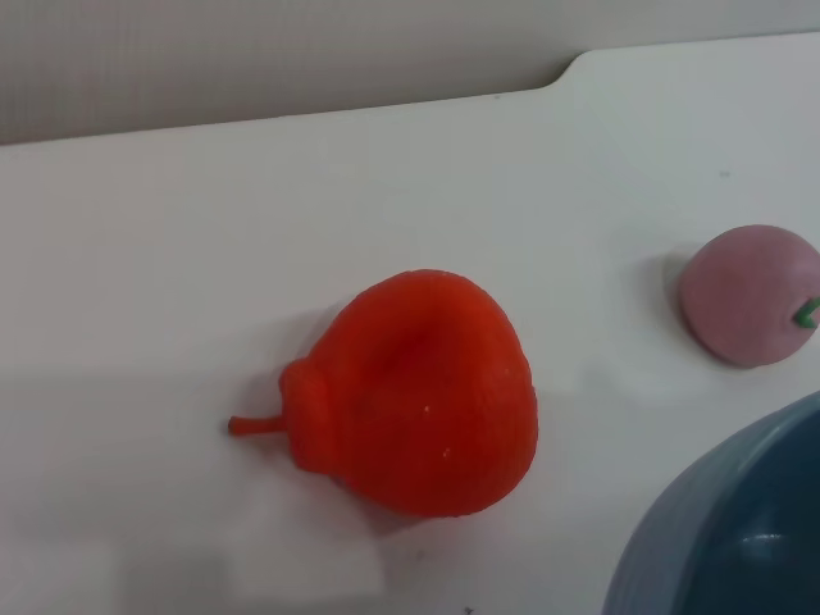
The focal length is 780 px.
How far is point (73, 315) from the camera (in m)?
0.276
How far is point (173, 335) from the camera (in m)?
0.284
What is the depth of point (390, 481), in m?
0.244
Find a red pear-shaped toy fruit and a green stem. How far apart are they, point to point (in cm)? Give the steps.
Red pear-shaped toy fruit: at (417, 391), depth ≈ 23.9 cm
Green stem: at (805, 315), depth ≈ 35.1 cm
Difference in the image plane ≈ 17.6 cm
Depth difference = 35.1 - 23.9 = 11.2 cm
Straight-line distance = √(difference in the image plane² + depth difference²) = √(17.6² + 11.2²) = 20.9 cm
